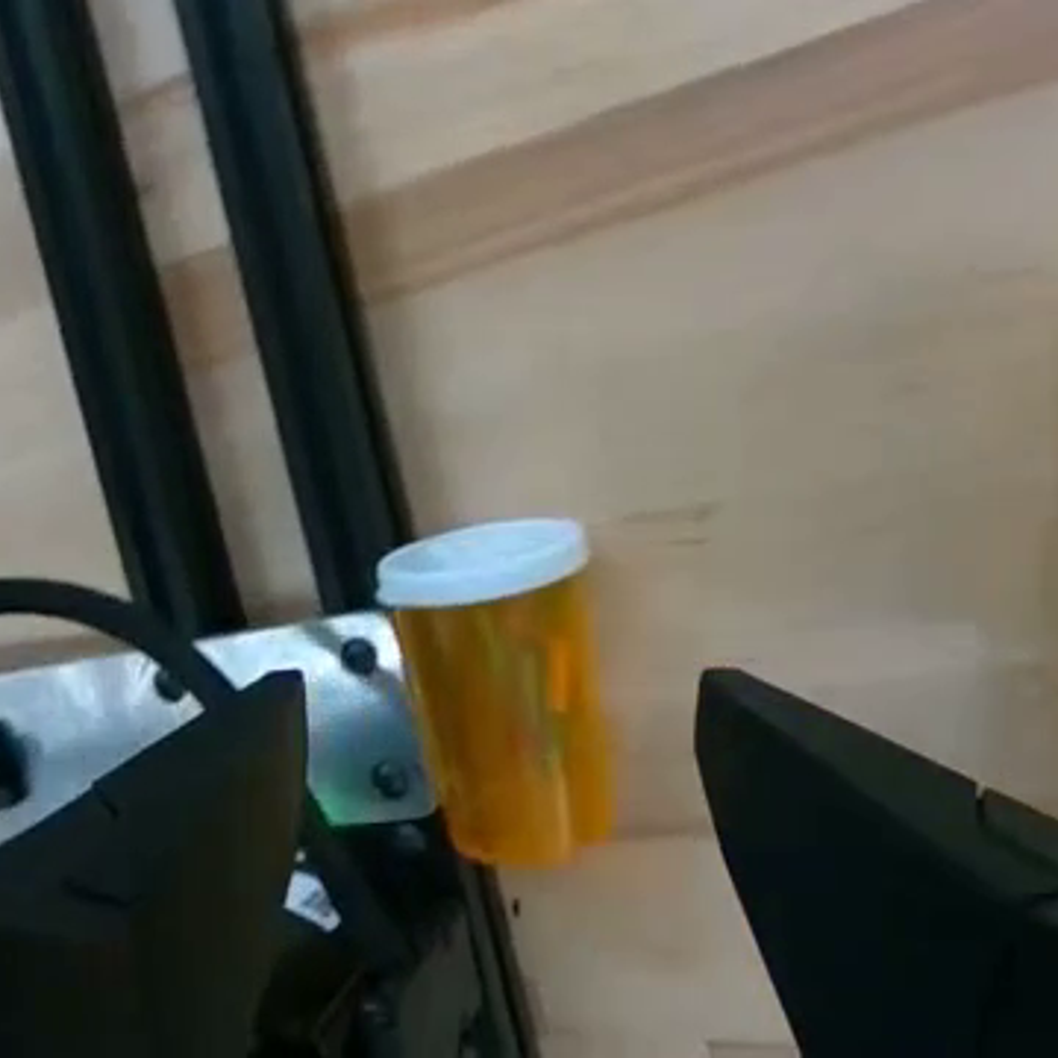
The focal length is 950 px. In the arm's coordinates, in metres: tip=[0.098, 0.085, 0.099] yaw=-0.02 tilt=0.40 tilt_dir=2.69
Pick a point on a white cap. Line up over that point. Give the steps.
White cap: at (480, 562)
Spot straight below the gripper: (650, 531)
Error right in the picture ≈ -0.029 m
Error up in the picture ≈ -0.002 m
Picture right, in the arm's axes = (cos(yaw), sin(yaw)) = (cos(-0.02), sin(-0.02)) = (1.000, -0.020)
Picture up, in the arm's axes = (-sin(yaw), cos(yaw)) = (0.020, 1.000)
Move = error right × picture right + error up × picture up = -0.029 × (1.000, -0.020) + (-0.002) × (0.020, 1.000) = (-0.029, -0.001) m
Goal = tip + move = (0.098, 0.085) + (-0.029, -0.001) = (0.069, 0.084) m
Distance to move = √((-0.029)² + (-0.001)²) = 0.029 m
Lined up before moving (within 0.02 m)? 0.029 ≥ 0.02, so no
